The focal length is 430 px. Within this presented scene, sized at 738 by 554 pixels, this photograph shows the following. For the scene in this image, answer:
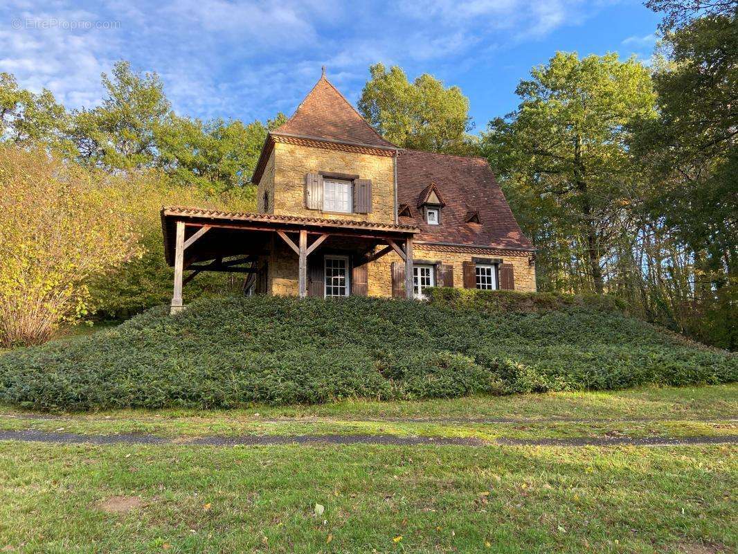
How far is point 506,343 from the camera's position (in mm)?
11539

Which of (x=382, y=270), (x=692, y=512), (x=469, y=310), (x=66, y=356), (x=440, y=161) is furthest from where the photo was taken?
(x=440, y=161)

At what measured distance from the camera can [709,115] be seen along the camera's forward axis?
14.9 meters

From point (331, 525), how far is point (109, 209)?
15.9m

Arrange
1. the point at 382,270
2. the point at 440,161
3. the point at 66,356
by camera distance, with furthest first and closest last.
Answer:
the point at 440,161, the point at 382,270, the point at 66,356

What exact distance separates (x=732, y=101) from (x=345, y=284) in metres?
14.4

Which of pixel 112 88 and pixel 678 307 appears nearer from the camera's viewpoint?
pixel 678 307

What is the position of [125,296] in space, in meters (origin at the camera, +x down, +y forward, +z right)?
(0.87, 19.11, -10.74)

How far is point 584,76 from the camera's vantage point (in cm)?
2405

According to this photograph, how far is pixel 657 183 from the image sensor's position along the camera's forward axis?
17.5 metres

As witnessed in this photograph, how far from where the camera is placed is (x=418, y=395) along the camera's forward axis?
8.42 meters

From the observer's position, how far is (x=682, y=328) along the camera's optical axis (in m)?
17.7

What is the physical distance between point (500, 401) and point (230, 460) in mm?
5497

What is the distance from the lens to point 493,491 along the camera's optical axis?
144 inches

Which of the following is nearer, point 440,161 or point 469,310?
point 469,310

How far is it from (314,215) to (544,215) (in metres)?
15.3

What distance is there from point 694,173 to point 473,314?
44.6 ft

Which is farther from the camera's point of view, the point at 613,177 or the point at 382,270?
the point at 613,177

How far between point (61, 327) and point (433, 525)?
19718mm

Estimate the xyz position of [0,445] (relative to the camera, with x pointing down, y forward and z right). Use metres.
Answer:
(1.96, 5.02, -4.28)

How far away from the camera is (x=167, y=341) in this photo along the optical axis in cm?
984

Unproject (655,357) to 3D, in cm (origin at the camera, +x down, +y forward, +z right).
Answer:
(195, 1046, 694)

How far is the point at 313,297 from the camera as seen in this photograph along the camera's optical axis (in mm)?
12453
